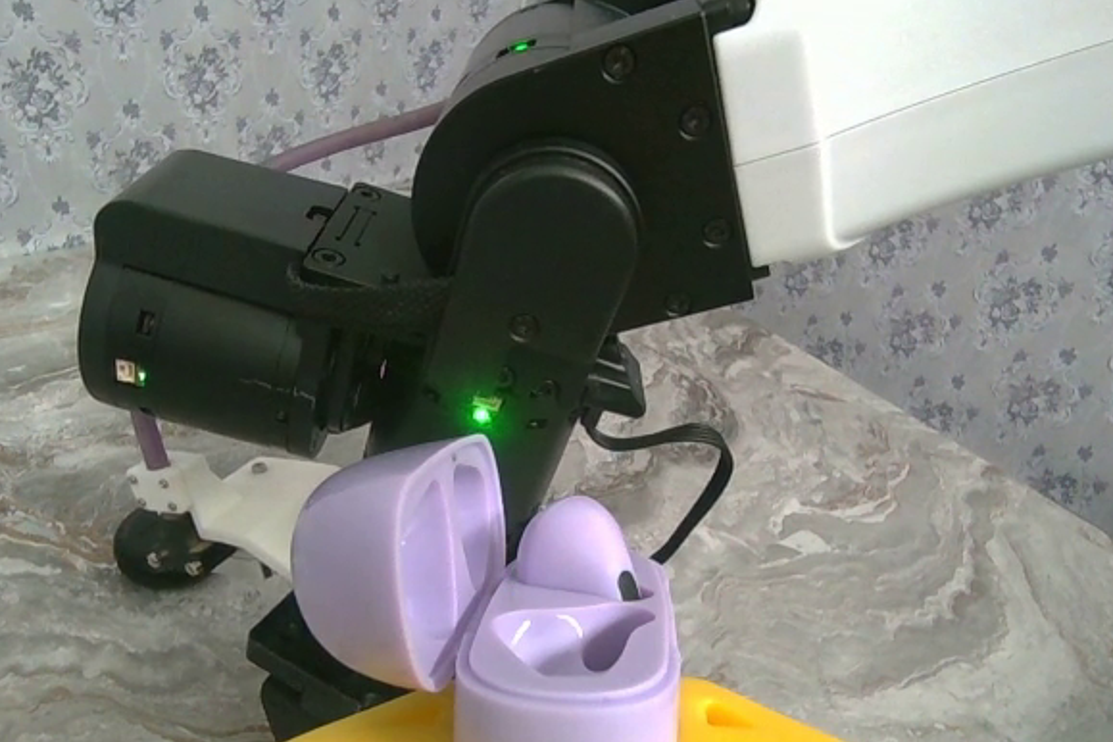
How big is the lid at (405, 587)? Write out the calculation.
True span ~ 2.4 cm
Edges: (383, 456), (422, 689)
Span in pixels = sqrt((422 - 383)**2 + (689 - 456)**2) = 236 px
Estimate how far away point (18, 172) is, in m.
0.507
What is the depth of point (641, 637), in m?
0.074
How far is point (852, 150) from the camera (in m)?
0.144
